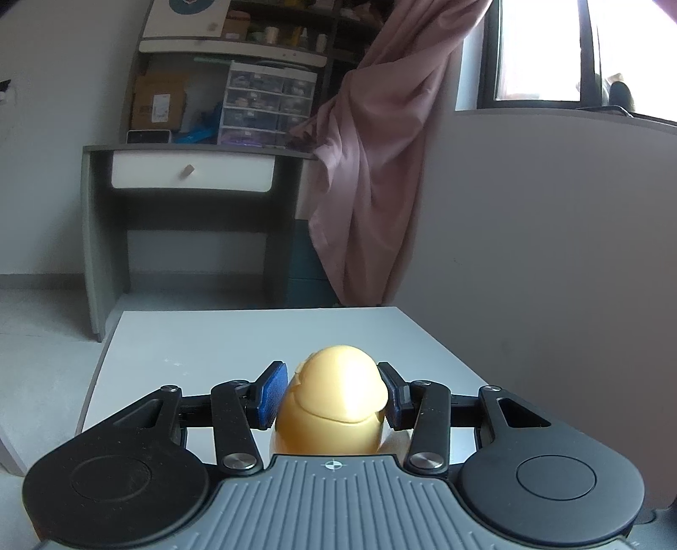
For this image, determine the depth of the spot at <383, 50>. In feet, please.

4.2

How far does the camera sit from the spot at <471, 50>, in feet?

3.4

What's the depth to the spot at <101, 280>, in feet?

4.7

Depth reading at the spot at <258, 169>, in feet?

4.4

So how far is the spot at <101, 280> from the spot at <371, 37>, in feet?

7.4

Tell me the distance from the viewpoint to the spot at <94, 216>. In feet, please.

4.1

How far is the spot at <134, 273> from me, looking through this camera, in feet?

6.5

